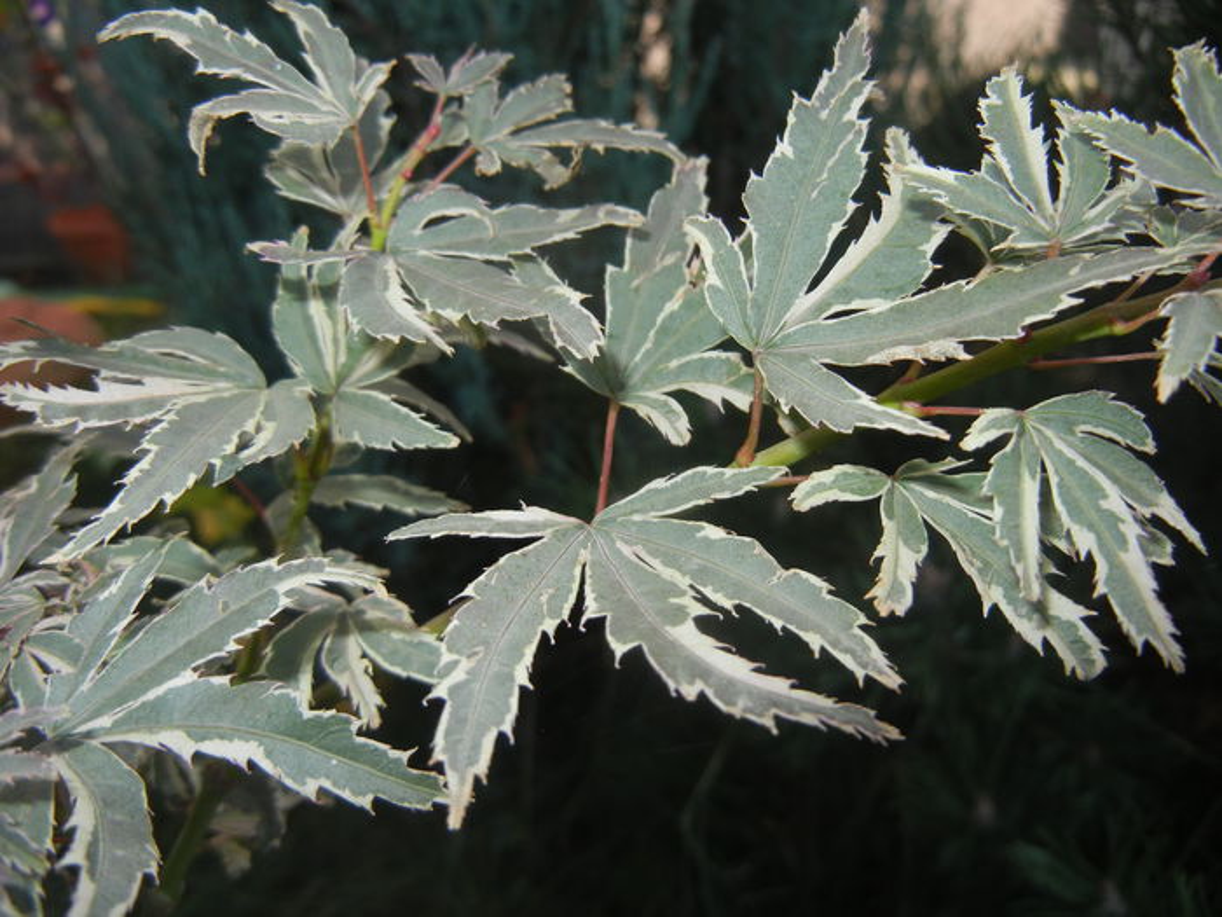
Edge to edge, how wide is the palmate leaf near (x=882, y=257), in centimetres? 6.6 centimetres
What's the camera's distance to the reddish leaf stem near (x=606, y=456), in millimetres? 205 millimetres
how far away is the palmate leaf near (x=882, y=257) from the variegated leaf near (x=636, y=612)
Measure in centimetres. 5.7 centimetres
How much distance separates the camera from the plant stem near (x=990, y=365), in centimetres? 19.3 centimetres
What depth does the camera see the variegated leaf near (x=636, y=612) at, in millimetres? 180 millimetres
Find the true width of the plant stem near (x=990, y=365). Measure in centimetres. 0.3 centimetres
